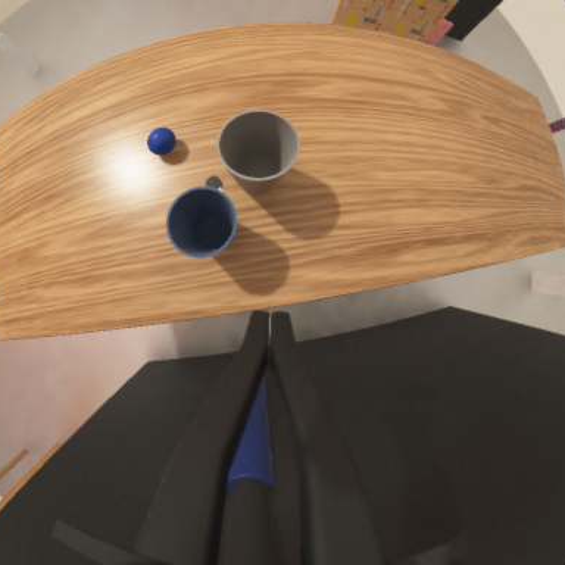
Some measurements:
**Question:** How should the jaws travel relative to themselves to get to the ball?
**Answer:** Left by 15.4 cm, up by 11.7 cm, forward by 24.0 cm.

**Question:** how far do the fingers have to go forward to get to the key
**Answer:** 25.9 cm.

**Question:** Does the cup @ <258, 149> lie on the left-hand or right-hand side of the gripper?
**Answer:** Left.

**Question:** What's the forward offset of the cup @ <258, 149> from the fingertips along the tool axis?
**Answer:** 26.0 cm.

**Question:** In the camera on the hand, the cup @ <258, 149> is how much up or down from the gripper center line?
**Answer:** Up by 9.7 cm.

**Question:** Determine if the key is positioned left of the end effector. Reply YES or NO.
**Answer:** YES.

